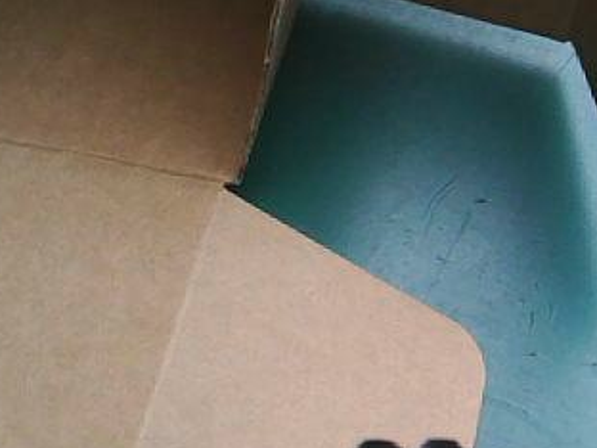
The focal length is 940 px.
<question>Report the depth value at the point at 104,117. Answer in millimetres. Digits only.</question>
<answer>340</answer>
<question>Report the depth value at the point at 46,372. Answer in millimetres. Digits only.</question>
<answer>299</answer>
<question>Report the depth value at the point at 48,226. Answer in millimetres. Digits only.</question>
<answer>322</answer>
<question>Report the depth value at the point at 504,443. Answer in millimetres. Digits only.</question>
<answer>286</answer>
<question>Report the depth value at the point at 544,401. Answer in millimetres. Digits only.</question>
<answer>291</answer>
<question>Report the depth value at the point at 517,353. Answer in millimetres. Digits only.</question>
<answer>299</answer>
